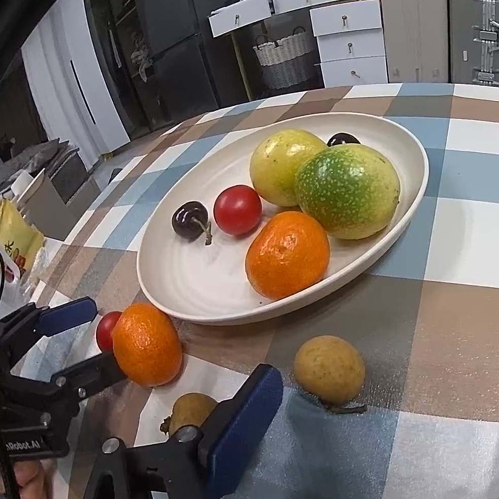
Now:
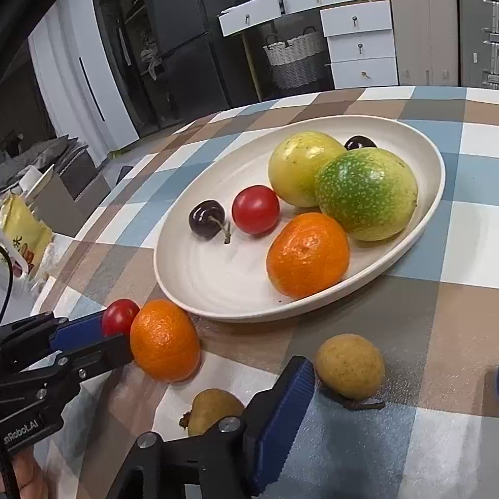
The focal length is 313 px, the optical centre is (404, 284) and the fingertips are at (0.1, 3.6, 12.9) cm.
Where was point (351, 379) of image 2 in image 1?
[329, 382]
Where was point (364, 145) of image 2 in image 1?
[347, 142]
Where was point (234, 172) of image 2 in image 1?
[218, 172]
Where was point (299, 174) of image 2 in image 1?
[279, 172]
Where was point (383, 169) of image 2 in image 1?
[363, 165]
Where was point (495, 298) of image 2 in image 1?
[481, 296]
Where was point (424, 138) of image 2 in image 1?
[407, 134]
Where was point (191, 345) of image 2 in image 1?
[172, 348]
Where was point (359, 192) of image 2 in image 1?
[337, 189]
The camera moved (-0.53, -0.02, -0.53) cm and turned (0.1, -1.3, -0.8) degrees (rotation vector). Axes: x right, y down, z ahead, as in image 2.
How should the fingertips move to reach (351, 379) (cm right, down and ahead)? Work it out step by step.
In image 1: (329, 382)
Lens distortion: too large to triangulate
Depth ≈ 11.4 cm
Right of the camera ≈ -2.0 cm
Down from the camera ≈ 3.6 cm
Offset = (right, down, depth) - fingertips = (-2.0, 3.6, 11.4) - (0.1, 3.6, 12.9) = (-2.1, 0.0, -1.5) cm
Between the fingers? maybe
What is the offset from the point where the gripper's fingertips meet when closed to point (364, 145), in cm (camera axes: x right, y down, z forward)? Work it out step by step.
In image 1: (347, 142)
Lens distortion: too large to triangulate
Depth ≈ 21.1 cm
Right of the camera ≈ -2.9 cm
Down from the camera ≈ -10.1 cm
Offset = (right, down, depth) - fingertips = (-2.9, -10.1, 21.1) - (0.1, 3.6, 12.9) = (-3.0, -13.7, 8.2) cm
Between the fingers? no
